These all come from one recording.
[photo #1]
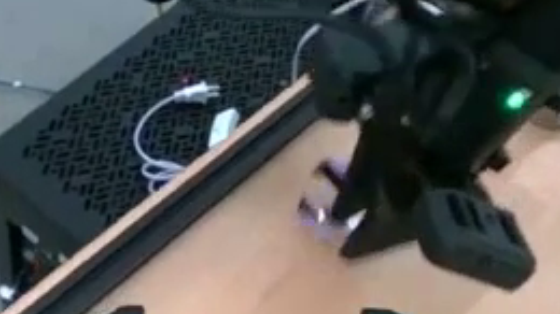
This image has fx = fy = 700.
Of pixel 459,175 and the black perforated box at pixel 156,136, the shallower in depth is pixel 459,175.
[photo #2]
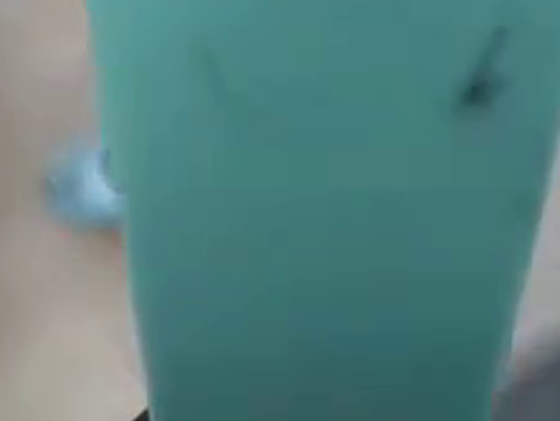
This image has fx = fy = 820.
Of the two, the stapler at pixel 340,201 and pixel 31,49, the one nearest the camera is the stapler at pixel 340,201.
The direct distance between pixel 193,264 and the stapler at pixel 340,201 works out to 1.2 centimeters.
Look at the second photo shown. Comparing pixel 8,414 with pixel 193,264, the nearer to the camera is pixel 193,264.
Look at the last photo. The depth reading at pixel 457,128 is 5.4 centimeters.
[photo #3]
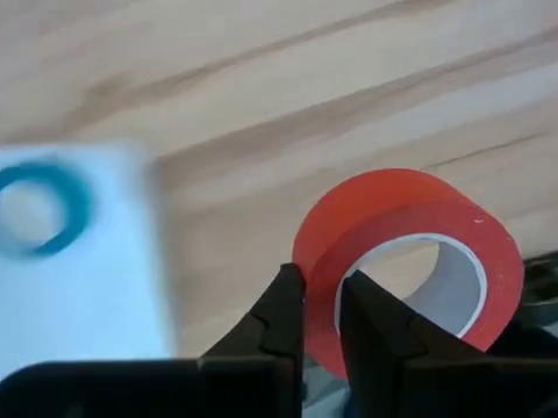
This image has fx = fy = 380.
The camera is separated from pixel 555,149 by 28.8 centimeters.
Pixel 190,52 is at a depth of 24.6 centimeters.
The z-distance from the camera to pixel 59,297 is 30.2 centimeters.
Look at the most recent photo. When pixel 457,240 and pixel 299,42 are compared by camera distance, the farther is pixel 299,42.
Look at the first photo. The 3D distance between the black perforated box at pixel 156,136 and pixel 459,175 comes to 48.6 centimeters.
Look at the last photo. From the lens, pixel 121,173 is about 27.0 centimeters away.
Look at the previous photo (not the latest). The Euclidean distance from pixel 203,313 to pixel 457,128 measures 2.3 centimeters.
